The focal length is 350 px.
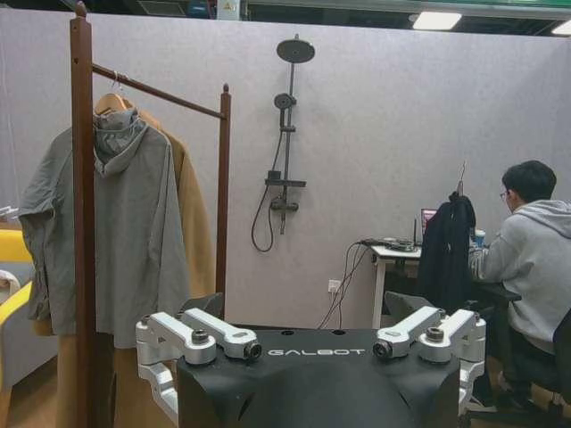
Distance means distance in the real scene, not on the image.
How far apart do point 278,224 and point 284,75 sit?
1.031 metres

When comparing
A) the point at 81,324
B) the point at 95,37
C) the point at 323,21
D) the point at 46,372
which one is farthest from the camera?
the point at 323,21

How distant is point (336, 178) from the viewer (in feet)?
8.080

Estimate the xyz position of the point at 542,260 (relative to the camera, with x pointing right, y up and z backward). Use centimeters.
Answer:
(102.6, -16.2, -139.5)

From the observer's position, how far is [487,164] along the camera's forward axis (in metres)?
2.428

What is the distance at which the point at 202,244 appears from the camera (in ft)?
3.472

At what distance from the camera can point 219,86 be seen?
7.886 ft

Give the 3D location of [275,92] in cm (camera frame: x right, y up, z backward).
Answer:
(-8.2, 88.3, -241.3)

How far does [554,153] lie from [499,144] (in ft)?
1.210

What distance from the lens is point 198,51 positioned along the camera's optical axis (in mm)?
2397

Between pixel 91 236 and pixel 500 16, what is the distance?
4.547 meters

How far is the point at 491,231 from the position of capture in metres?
2.463

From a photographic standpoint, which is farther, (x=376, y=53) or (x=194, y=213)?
(x=376, y=53)

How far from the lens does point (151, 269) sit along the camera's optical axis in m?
1.004

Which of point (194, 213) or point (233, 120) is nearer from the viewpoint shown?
point (194, 213)

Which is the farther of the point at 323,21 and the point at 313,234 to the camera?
the point at 323,21

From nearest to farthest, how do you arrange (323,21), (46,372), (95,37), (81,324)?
(81,324), (46,372), (95,37), (323,21)

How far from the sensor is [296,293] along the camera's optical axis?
2554 mm

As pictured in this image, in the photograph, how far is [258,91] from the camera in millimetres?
2415

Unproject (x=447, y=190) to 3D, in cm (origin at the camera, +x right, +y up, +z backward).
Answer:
(111.7, 20.8, -243.4)

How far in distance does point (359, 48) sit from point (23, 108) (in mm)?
2399

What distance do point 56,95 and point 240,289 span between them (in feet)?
6.216

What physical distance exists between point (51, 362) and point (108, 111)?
5.629ft
